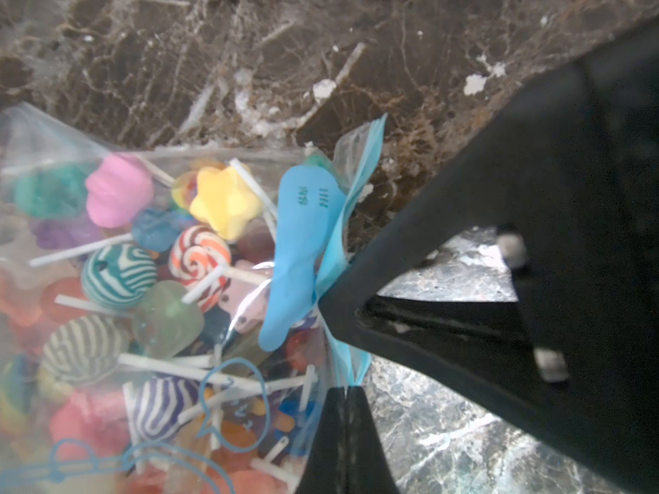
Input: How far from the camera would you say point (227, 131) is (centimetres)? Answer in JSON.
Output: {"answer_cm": 11.0}
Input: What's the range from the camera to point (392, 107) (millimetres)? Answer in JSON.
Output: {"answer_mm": 112}
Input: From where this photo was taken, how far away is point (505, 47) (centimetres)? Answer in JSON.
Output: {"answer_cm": 11.3}
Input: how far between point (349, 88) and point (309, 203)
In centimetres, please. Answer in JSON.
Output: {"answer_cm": 5.8}
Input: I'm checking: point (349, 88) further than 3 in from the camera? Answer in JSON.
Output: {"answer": true}
